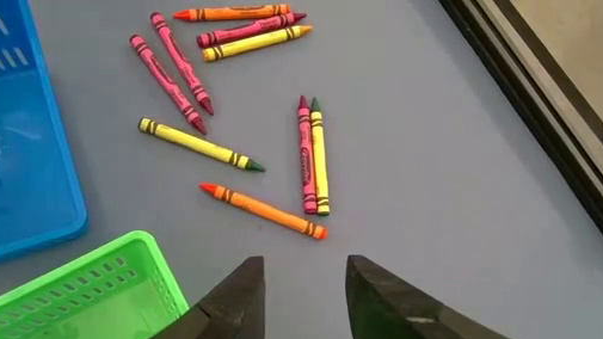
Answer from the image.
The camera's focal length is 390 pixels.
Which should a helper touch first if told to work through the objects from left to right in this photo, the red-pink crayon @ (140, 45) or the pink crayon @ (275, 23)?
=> the red-pink crayon
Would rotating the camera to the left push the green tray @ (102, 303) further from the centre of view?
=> no
